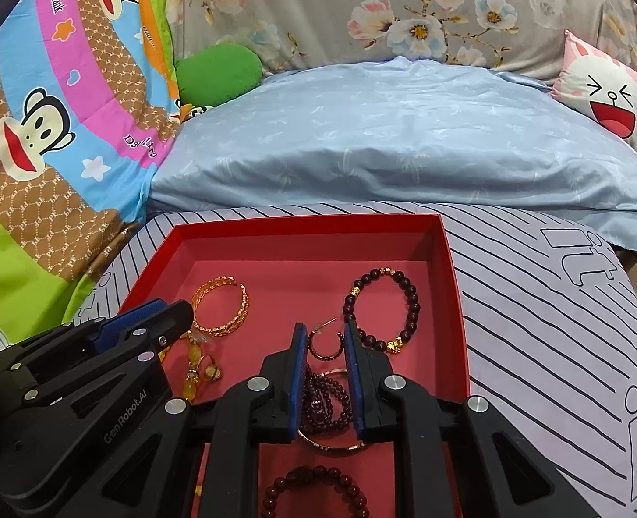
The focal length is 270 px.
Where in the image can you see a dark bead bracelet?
[406,303]

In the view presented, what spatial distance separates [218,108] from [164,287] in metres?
0.766

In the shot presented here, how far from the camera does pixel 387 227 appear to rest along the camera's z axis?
0.199m

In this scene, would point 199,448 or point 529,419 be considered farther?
point 529,419

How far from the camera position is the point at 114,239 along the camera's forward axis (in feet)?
1.189

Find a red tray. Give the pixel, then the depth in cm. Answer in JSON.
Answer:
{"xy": [450, 286], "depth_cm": 14.7}

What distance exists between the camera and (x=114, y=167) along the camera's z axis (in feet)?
1.305

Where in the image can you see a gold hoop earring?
(323, 345)

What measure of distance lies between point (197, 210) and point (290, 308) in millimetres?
292

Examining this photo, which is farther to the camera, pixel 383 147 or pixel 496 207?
pixel 383 147

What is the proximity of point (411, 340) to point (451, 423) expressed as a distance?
11.0cm

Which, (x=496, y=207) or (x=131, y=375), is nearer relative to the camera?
(x=131, y=375)

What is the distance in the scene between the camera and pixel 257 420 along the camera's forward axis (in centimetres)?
6.6

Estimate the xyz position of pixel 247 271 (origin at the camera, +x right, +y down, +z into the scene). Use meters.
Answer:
(-0.065, 0.012, 0.242)

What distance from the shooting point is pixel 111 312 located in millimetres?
246

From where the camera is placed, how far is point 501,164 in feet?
0.914

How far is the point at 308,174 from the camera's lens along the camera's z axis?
13.88 inches

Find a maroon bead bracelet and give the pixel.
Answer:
(316,496)

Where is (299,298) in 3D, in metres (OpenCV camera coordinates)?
(-0.015, 0.031, 0.213)

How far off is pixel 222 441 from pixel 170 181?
451mm

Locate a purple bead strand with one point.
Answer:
(325, 402)

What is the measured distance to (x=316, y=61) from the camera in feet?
2.827
